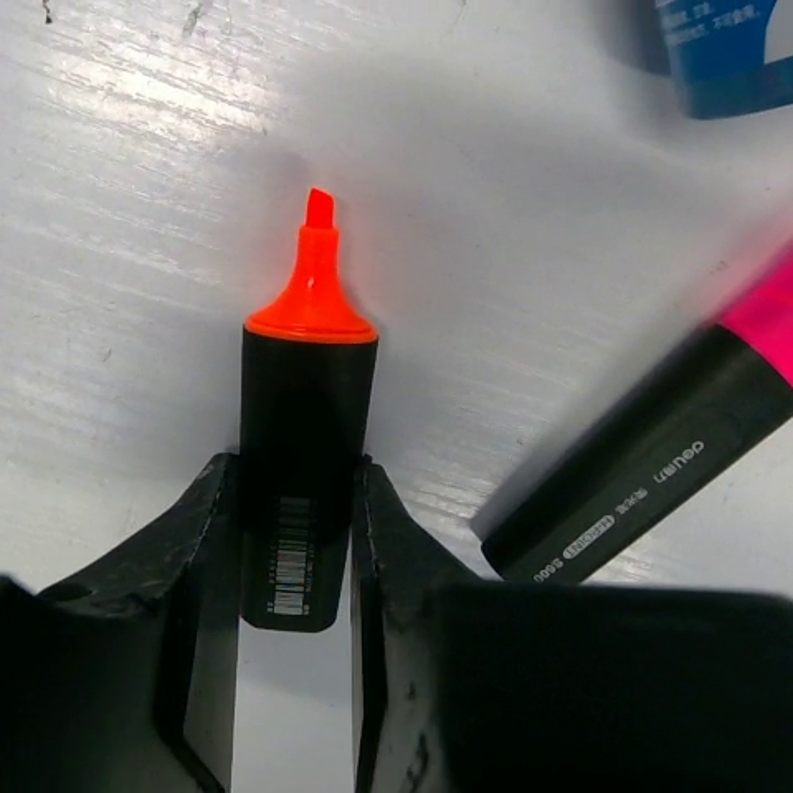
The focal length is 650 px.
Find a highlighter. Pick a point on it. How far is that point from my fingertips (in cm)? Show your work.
Where the fingertips would meet: at (300, 475), depth ≈ 14.9 cm
Highlighter: at (311, 347), depth ≈ 12.5 cm
Ahead = object depth - fingertip depth = 12.5 - 14.9 = -2.4 cm
Right of the fingertips ≈ 0.3 cm
Down from the fingertips ≈ -2.7 cm
Total distance = √(ahead² + right² + down²) = √((-2.4)² + 0.3² + (-2.7)²) = 3.6 cm
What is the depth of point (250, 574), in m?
0.15
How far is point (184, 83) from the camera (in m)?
0.12
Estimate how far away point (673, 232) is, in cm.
13.5
